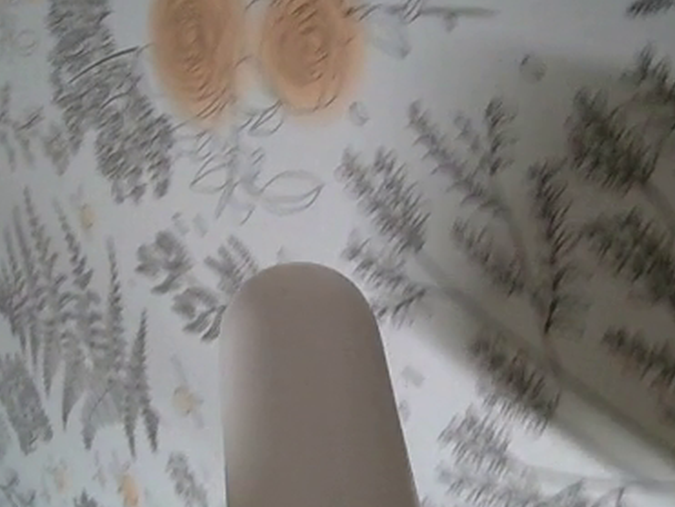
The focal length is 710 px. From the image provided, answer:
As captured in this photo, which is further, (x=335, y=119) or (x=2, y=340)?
(x=2, y=340)

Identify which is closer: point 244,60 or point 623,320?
point 623,320

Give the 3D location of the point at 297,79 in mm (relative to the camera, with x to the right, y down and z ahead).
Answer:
(-8, -36, 147)

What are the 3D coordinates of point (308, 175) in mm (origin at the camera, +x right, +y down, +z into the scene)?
(-6, -16, 150)

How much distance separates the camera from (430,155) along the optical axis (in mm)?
124

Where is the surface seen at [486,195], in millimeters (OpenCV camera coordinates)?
(24, -9, 117)

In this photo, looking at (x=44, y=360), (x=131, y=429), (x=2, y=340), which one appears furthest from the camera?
(x=2, y=340)

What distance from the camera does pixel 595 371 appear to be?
0.107 metres

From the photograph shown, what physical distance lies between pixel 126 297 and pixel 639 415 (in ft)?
0.546

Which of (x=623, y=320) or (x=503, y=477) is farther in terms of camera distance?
(x=503, y=477)

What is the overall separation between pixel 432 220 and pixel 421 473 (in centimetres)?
5.1

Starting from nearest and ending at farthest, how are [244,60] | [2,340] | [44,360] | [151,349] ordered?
[244,60]
[151,349]
[44,360]
[2,340]

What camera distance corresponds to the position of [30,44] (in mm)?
250

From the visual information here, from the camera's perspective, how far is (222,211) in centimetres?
17.6

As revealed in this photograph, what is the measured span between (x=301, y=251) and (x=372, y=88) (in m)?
0.041

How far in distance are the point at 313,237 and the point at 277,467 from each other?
3.10 inches

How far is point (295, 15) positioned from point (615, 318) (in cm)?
8.6

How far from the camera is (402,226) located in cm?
13.2

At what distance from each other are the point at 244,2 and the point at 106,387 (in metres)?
0.155

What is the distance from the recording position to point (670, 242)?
0.315 ft

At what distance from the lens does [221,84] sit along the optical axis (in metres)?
0.168

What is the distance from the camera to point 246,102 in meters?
0.161

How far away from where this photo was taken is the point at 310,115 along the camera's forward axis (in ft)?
0.479
